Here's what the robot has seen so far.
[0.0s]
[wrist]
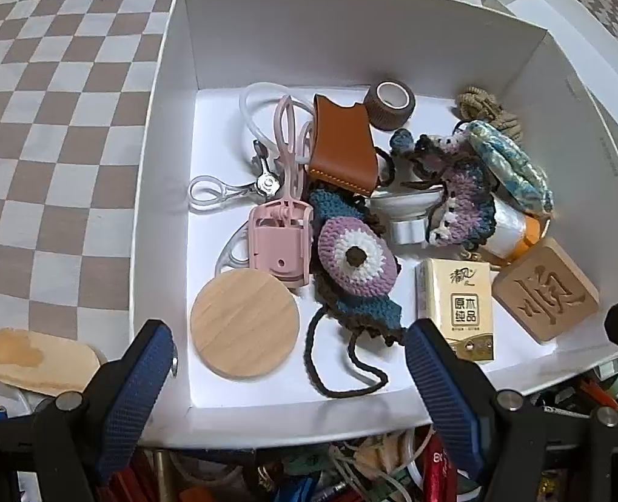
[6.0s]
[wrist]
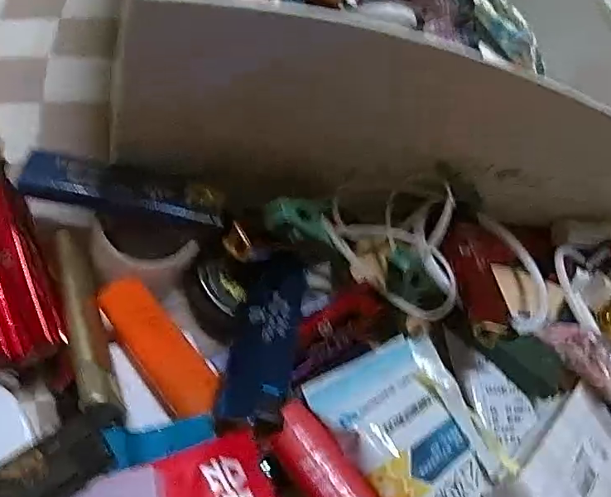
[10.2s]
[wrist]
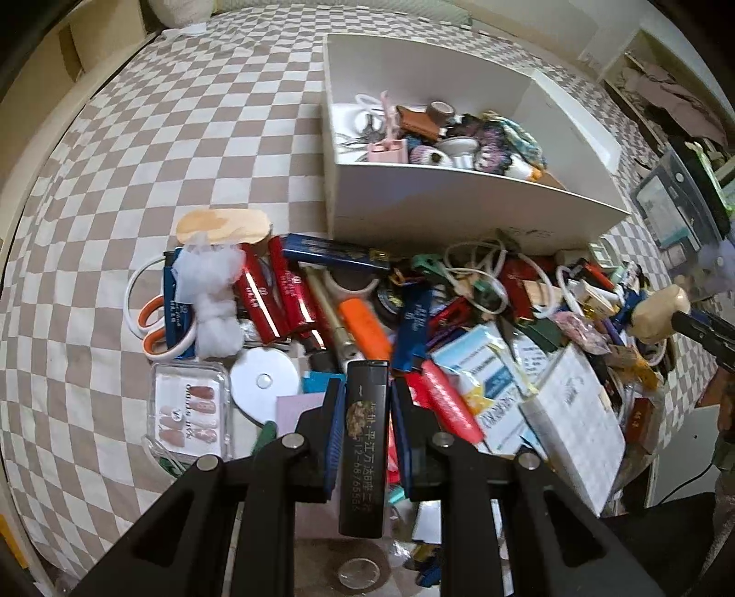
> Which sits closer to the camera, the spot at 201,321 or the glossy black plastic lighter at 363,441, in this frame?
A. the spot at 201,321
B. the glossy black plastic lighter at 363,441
B.
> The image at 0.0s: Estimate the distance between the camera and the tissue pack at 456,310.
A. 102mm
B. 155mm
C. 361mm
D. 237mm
D.
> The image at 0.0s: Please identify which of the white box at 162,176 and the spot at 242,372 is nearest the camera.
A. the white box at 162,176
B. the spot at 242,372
A.
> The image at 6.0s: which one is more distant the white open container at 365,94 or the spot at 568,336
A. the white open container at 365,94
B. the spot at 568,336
B.
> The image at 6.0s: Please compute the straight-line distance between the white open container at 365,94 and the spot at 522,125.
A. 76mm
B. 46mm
A.
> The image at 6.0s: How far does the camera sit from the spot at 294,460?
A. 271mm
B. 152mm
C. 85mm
B.
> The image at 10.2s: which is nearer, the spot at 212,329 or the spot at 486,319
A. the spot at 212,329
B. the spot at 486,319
A.
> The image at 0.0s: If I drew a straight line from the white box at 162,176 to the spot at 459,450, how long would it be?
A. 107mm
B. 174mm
B.
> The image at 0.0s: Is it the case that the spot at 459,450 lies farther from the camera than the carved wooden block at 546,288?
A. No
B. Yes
A.
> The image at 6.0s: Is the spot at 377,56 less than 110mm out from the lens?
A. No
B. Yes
A.
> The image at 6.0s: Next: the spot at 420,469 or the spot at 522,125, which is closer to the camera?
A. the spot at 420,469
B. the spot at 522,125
A.
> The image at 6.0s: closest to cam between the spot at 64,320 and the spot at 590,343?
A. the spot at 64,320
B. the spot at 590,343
A.
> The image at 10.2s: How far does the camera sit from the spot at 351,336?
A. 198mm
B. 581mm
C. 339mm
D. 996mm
A.
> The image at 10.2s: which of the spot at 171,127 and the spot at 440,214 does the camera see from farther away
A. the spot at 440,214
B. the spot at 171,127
B.
